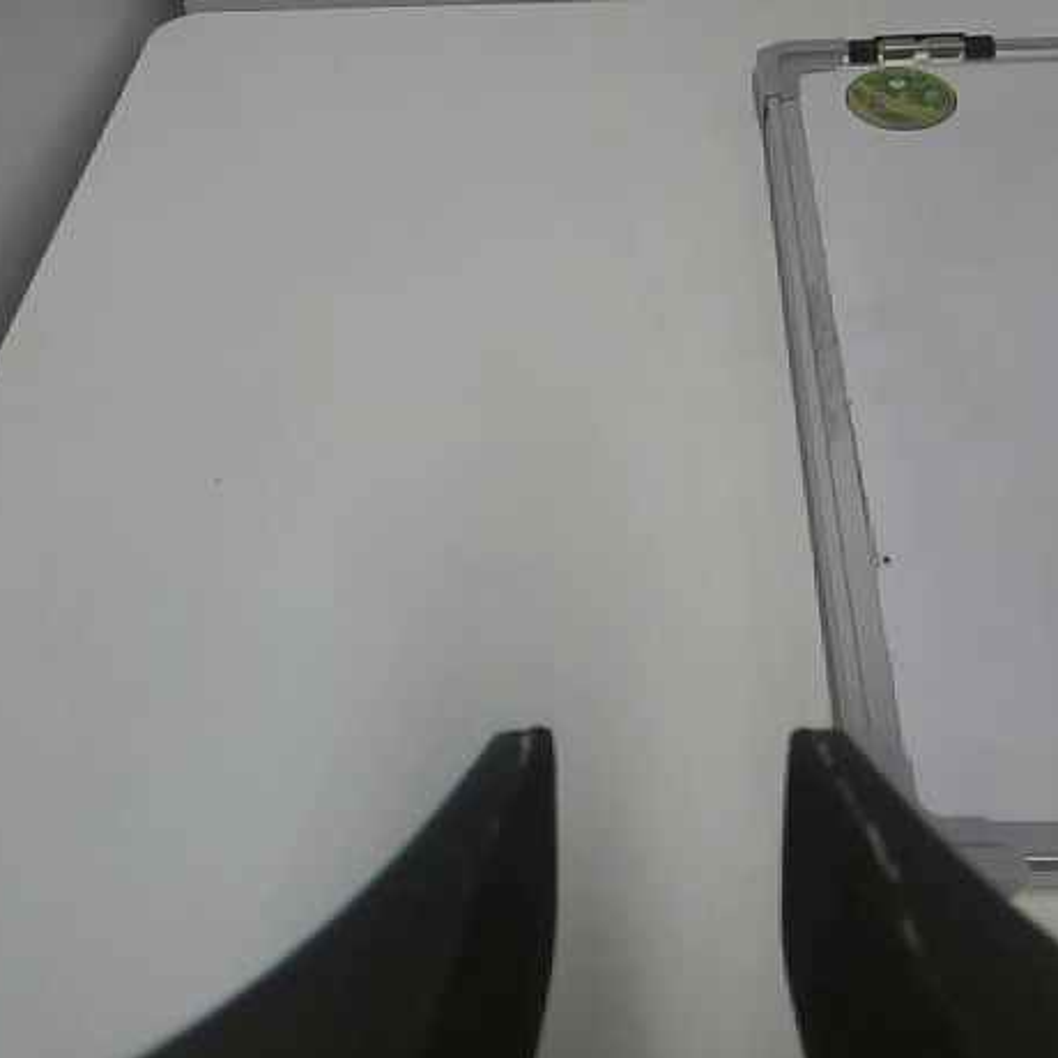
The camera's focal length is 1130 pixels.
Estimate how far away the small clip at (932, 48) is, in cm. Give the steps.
Real size ≈ 8.0 cm
Edges: (847, 51), (994, 47)
Size in pixels = √((994 - 847)² + (51 - 47)²) = 147 px
Depth = focal length · real size / size in pixels = 1130 · 8.0 / 147 = 61.5 cm
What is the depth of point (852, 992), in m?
0.09
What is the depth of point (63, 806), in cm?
37.5
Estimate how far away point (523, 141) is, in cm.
60.3
